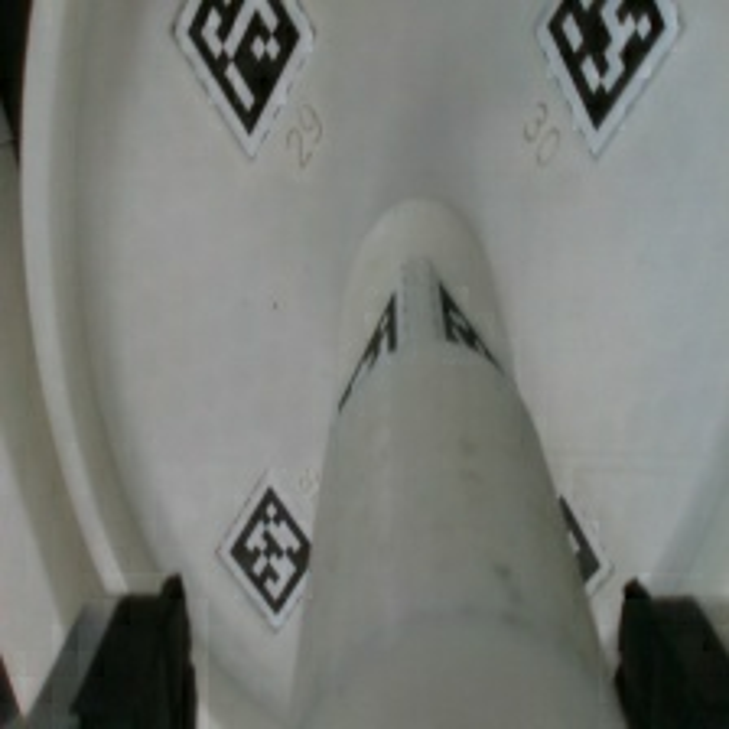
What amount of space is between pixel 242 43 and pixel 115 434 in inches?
3.12

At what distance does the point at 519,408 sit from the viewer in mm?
86

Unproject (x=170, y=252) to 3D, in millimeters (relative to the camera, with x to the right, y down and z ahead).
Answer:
(-56, -17, 146)

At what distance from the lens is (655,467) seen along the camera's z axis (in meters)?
0.16

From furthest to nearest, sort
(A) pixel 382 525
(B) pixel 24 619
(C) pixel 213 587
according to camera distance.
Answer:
(C) pixel 213 587
(B) pixel 24 619
(A) pixel 382 525

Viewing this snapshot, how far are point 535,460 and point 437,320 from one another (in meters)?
0.03

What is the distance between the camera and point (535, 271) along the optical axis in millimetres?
143

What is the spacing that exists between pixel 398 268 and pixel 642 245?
7.1cm

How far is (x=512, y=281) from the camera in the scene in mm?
144

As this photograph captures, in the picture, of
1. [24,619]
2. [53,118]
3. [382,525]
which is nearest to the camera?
[382,525]

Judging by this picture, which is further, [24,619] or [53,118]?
[24,619]

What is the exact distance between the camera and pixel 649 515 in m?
0.16

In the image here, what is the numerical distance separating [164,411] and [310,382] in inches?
1.79

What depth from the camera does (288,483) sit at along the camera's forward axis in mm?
163

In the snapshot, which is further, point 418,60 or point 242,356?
point 242,356

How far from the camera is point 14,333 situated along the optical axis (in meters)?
0.14

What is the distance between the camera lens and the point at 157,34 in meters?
0.13

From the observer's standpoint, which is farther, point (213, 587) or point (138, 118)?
point (213, 587)

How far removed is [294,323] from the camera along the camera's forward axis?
0.15 metres

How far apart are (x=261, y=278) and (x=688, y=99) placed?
0.380ft

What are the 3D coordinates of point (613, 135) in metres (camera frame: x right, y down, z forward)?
(0.063, -0.033, 0.134)

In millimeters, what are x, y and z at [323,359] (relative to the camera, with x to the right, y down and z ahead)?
(-14, 0, 152)

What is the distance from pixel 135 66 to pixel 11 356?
0.183ft
